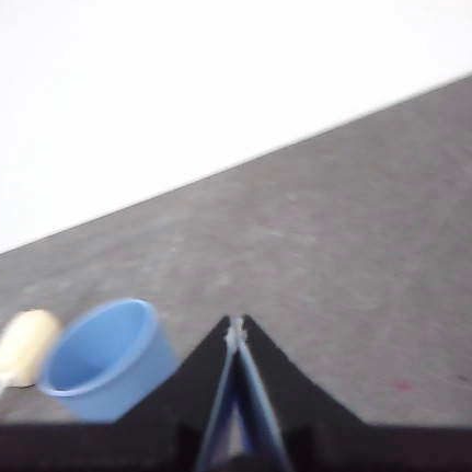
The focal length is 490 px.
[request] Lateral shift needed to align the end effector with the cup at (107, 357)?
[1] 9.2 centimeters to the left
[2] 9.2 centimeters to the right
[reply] [1]
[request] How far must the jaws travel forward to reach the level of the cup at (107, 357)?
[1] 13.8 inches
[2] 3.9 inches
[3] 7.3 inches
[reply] [3]
